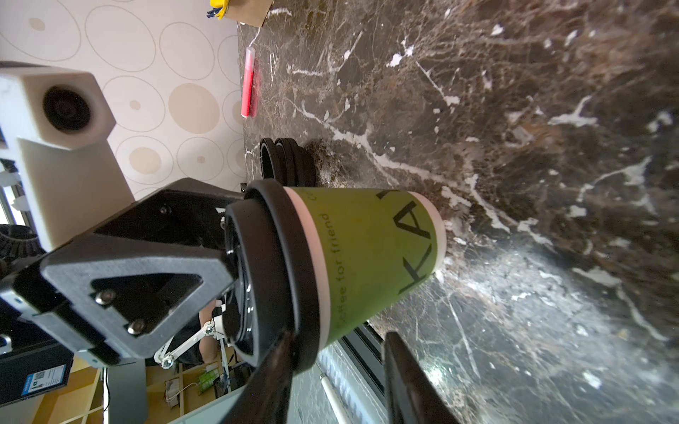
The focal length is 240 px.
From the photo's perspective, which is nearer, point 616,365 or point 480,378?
point 616,365

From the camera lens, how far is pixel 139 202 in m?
0.151

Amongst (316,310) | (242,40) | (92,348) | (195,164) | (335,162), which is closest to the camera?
(316,310)

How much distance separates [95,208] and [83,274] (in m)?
0.050

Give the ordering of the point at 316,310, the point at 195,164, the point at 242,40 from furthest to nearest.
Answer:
the point at 195,164, the point at 242,40, the point at 316,310

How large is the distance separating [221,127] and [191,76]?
117 millimetres

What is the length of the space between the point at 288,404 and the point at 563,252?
13.0 cm

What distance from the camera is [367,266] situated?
108mm

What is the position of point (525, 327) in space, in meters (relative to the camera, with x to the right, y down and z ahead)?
(0.096, 0.056, 0.122)

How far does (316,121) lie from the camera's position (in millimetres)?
276

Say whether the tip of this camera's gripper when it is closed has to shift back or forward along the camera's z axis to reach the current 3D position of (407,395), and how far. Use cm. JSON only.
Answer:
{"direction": "back", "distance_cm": 3.0}

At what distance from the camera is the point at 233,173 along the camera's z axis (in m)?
0.659

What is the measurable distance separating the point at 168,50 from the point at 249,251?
640mm

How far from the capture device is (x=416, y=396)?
0.064m

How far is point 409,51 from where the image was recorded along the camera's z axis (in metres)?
0.160

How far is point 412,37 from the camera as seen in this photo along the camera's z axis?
15.7cm

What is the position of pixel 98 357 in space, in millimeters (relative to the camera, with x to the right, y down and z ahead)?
(-131, 75, 130)

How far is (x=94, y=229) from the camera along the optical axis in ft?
0.430

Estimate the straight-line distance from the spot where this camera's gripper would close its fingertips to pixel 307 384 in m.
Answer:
0.380

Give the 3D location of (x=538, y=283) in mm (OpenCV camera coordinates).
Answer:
(97, 33, 115)

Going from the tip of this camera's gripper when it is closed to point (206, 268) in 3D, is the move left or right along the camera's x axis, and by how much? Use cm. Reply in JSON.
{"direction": "left", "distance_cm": 6.2}

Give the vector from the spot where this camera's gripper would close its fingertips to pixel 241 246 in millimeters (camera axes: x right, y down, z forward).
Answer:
(-38, -38, -4)

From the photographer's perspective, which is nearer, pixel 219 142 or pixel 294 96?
pixel 294 96

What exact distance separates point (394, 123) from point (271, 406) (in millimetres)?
170

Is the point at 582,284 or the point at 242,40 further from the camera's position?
the point at 242,40

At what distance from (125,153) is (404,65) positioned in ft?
2.065

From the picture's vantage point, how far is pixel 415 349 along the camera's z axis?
18.9 cm
